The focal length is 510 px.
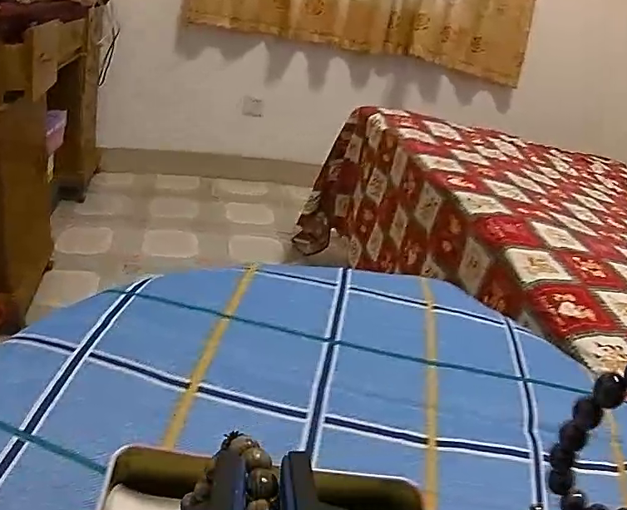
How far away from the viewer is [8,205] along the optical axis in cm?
101.5

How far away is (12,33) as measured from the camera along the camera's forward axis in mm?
852

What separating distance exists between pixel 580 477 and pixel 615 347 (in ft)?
0.836

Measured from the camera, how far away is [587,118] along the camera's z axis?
93.01 inches

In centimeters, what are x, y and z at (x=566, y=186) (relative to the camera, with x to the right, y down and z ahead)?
(60.4, -18.0, 111.3)

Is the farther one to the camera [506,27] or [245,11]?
[506,27]

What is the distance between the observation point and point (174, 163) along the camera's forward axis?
2.213 m

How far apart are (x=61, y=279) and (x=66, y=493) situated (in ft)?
4.327

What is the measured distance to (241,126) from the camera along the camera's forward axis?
220.8cm

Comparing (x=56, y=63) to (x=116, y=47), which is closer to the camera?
(x=56, y=63)

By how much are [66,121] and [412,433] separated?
1.605m

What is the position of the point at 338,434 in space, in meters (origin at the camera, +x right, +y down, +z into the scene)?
(0.017, 0.109, 0.300)

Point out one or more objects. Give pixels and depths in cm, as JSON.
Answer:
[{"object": "red patterned spread", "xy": [585, 237], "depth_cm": 78.0}, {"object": "tiled floor", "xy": [186, 220], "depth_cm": 186.2}, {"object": "blue checked cloth", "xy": [336, 362], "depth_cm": 35.6}]

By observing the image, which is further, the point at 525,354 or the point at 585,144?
the point at 585,144

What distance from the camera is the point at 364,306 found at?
42.4 centimetres

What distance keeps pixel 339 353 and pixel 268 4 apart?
1887 millimetres

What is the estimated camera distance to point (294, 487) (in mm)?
97

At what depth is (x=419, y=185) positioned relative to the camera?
3.152ft
